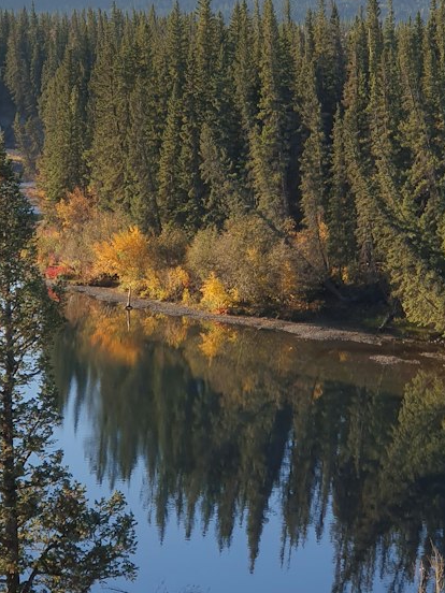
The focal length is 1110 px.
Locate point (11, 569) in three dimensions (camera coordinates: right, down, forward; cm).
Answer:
(-454, 586, 2488)

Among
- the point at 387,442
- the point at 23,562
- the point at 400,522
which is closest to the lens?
the point at 23,562

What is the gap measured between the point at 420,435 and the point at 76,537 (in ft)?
128

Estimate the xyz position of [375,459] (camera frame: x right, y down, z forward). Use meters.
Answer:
(7.95, 8.37, 58.08)

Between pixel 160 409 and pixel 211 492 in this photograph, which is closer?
pixel 211 492

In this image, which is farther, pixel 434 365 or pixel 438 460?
pixel 434 365

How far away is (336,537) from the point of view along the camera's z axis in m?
49.6

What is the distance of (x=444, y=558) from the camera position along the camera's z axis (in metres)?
46.2

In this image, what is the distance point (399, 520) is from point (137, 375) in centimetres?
2752

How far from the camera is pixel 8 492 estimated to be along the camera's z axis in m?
25.3

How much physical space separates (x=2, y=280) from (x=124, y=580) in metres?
22.8

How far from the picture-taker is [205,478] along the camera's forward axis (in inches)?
2245

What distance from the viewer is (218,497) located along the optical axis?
54.6m

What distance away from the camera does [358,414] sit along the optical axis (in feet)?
214

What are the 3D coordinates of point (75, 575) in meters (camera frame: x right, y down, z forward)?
(-3.14, 5.97, 24.78)

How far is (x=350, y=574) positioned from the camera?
151ft

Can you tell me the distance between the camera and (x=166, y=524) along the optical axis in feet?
169

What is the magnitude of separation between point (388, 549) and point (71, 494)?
25017mm

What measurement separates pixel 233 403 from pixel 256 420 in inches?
138

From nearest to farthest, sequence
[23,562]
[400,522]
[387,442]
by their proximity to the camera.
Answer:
1. [23,562]
2. [400,522]
3. [387,442]

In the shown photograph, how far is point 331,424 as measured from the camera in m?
63.6

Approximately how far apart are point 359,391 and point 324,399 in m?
2.73

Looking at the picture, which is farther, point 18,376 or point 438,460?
point 438,460
